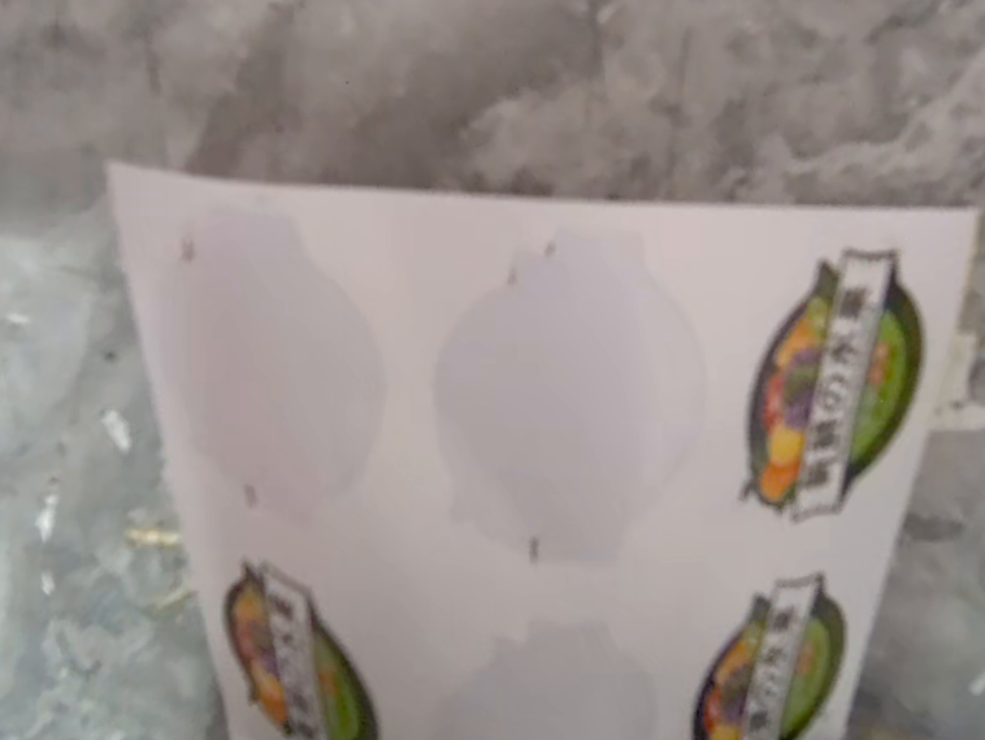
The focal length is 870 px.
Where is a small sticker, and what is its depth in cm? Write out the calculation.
Location: (834, 386)
Opposite edges: (769, 507), (896, 272)
Apparent span = √((896 - 769)² + (507 - 272)²) = 267 px
Real span ≈ 2.2 cm
Distance = focal length × real span / apparent span = 870 × 2.2 / 267 = 7.2 cm
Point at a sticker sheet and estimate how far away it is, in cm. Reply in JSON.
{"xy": [662, 539], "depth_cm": 7.6}
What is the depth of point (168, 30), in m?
0.073
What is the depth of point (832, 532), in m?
0.081
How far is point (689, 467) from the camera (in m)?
0.075
